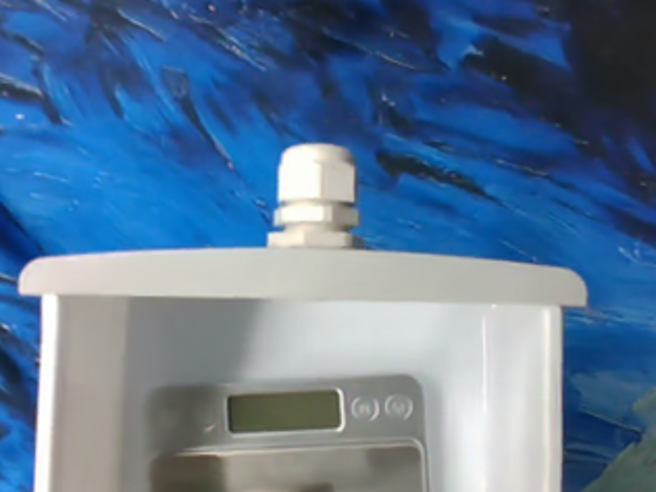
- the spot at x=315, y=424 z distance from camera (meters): 0.35
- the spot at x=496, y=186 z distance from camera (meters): 0.47
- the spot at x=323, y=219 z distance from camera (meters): 0.30
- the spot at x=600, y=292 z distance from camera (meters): 0.47
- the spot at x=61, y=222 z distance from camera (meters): 0.47
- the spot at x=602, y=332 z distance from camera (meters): 0.47
